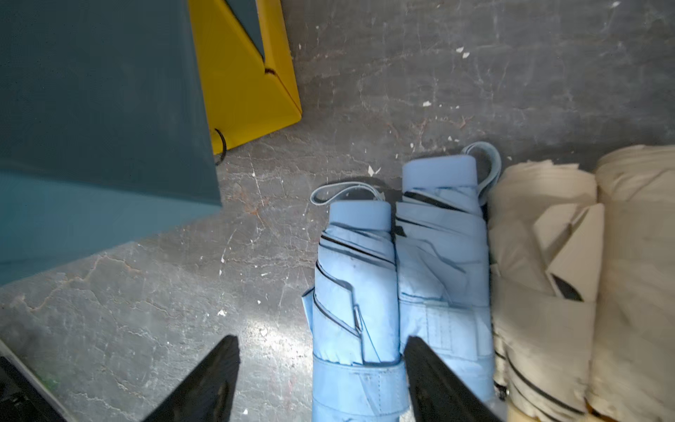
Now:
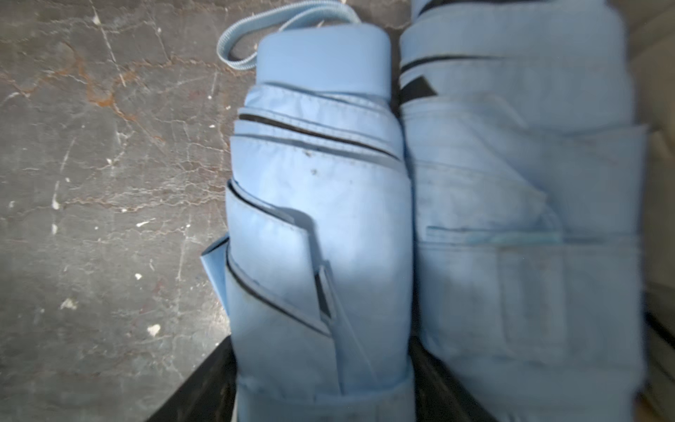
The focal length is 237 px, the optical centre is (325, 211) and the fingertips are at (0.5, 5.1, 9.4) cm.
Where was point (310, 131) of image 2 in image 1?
[353, 247]
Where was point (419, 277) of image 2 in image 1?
[400, 314]
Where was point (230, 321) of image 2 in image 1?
[308, 330]
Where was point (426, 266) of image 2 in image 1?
[401, 310]
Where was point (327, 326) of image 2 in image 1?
[358, 333]
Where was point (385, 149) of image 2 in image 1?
[384, 258]
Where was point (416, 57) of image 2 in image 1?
[400, 217]
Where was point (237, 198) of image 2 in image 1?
[321, 273]
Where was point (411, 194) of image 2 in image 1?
[396, 277]
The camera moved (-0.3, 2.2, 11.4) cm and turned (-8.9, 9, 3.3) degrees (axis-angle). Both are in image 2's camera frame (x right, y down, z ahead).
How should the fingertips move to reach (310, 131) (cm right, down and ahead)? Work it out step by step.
In image 1: (353, 247)
Lens distortion: small, but non-square pixels can throw off triangulation
Depth ≈ 7.6 cm
Right of the camera ≈ -0.5 cm
Down from the camera ≈ -2.4 cm
Offset = (right, down, depth) - fingertips = (-0.5, -2.4, 7.6) - (0.5, 5.1, 9.4) = (-1.0, -7.5, -1.8) cm
Is that point where the fingertips would close? no
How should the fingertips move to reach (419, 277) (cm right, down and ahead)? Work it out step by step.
In image 1: (400, 314)
Lens distortion: small
Corrected for the turn = (400, 314) rotated by (8.9, -9, -3.3) degrees = (362, 267)
Disparity in x = 362 - 419 = -57 px
Pixels from centre = 362 - 325 = 37 px
Depth = (focal length · move right - pixels from centre · move ahead) / disparity = (237 · (-0.3) - 37 · 11.4) / (-57) = (-71.1 - 421.8) / (-57) = -492.9 / (-57) = 8.6 cm
Right of the camera ≈ 3.5 cm
Down from the camera ≈ 2.2 cm
Offset = (right, down, depth) - fingertips = (3.5, 2.2, 8.6) - (0.5, 5.1, 9.4) = (3.0, -2.9, -0.8) cm
Is that point where the fingertips would close? no
